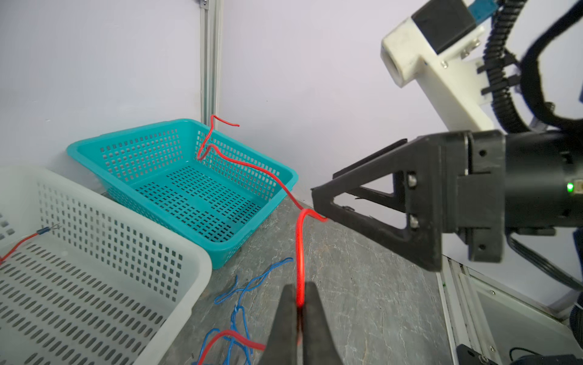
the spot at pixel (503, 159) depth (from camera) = 9.8 cm
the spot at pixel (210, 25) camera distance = 51.2 cm
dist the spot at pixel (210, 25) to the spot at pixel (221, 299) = 57.5 cm
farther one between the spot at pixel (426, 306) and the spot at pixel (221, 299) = the spot at pixel (426, 306)
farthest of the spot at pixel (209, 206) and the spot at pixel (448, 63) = the spot at pixel (209, 206)
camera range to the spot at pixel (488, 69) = 12.8 cm
